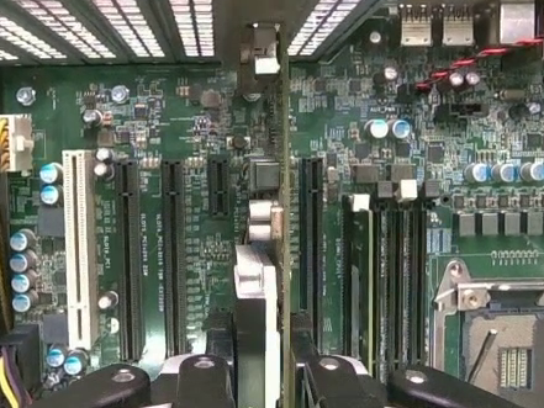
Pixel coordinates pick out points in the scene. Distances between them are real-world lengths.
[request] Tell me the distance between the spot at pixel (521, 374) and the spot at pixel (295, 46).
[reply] approx. 7.3 inches
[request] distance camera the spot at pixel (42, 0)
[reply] approx. 4.7 inches
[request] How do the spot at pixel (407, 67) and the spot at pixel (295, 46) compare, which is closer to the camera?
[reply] the spot at pixel (295, 46)
